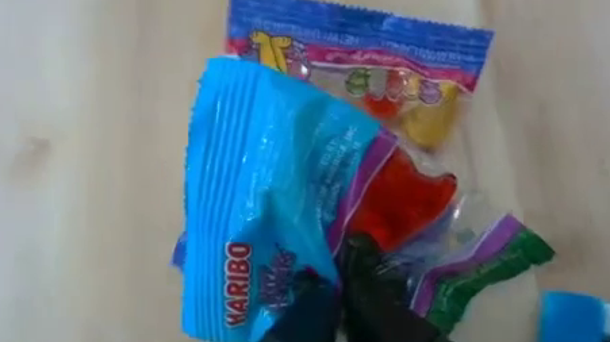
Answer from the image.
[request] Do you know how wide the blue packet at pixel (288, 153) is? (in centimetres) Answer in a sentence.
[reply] The span of the blue packet at pixel (288, 153) from edge to edge is 3.8 cm.
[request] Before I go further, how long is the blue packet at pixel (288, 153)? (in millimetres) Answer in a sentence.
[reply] Physically, the blue packet at pixel (288, 153) is about 65 mm in length.
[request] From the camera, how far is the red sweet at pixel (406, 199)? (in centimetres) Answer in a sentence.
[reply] The distance from the camera to the red sweet at pixel (406, 199) is 10.4 cm.
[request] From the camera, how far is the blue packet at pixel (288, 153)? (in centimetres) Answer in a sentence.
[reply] The camera is separated from the blue packet at pixel (288, 153) by 9.5 cm.
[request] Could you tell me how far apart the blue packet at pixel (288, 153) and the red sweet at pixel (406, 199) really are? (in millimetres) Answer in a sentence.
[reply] A straight line from the blue packet at pixel (288, 153) to the red sweet at pixel (406, 199) would be 31 mm long.
